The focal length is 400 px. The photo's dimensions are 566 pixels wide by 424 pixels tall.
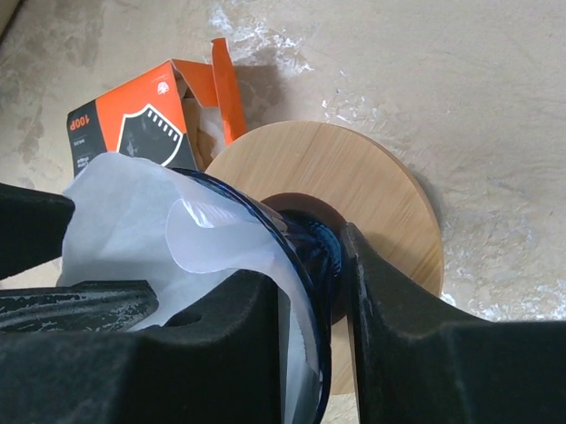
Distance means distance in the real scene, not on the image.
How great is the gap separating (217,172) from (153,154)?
152 millimetres

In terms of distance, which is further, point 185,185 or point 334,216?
point 334,216

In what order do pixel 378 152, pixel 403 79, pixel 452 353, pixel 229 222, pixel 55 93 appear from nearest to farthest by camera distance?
pixel 452 353, pixel 229 222, pixel 378 152, pixel 403 79, pixel 55 93

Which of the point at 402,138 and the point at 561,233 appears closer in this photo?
the point at 561,233

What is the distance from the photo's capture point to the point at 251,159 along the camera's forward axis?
7.13 inches

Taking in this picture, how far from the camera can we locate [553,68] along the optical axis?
0.24 m

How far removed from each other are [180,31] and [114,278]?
11.93 inches

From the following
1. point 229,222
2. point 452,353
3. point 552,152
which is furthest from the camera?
point 552,152

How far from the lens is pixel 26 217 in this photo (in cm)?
15.7

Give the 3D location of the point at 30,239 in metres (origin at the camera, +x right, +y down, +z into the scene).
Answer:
(-0.101, 0.011, 0.163)

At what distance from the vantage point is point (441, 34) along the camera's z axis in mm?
274

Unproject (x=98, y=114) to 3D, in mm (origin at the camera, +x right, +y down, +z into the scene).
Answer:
(-152, -80, 337)

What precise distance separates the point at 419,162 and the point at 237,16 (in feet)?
0.67

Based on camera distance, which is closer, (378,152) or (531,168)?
(378,152)

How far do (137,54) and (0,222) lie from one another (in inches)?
11.86

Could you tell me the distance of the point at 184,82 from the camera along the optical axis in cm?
30.7

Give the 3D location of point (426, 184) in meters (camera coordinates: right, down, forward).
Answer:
(0.106, -0.020, 0.286)

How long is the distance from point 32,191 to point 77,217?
2.1 cm

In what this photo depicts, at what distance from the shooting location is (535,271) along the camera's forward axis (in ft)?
0.84

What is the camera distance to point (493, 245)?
267 millimetres

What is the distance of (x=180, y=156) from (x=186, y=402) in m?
0.28

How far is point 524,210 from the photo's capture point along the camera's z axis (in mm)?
256

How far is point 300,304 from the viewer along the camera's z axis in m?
0.11
